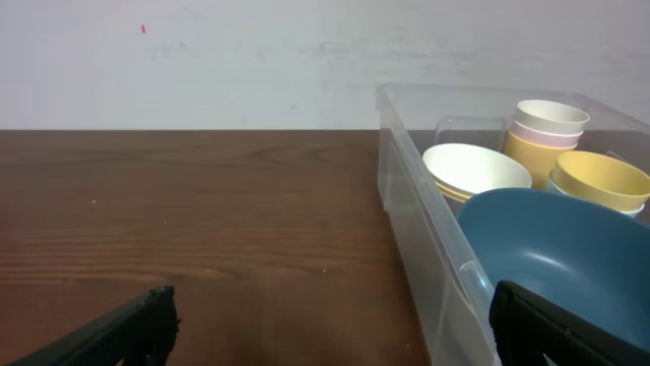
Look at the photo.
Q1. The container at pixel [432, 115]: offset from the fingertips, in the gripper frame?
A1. 0.137 metres to the right, 0.037 metres down, 0.357 metres forward.

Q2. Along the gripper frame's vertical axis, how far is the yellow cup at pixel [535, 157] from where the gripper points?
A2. 0.067 metres down.

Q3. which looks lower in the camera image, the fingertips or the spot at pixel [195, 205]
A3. The fingertips.

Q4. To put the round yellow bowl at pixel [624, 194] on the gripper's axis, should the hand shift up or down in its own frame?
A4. Down.

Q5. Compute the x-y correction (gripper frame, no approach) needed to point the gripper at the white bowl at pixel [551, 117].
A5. 0.272 metres to the right, 0.030 metres down.

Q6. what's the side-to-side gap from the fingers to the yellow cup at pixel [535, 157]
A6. 0.241 metres to the right.

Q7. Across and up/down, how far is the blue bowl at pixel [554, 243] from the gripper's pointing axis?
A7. 0.198 metres to the right, 0.100 metres down.

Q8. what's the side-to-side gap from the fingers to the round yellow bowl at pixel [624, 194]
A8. 0.244 metres to the right.

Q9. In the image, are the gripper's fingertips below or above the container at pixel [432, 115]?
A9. Below.

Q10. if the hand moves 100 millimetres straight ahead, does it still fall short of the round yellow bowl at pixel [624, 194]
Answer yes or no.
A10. Yes.

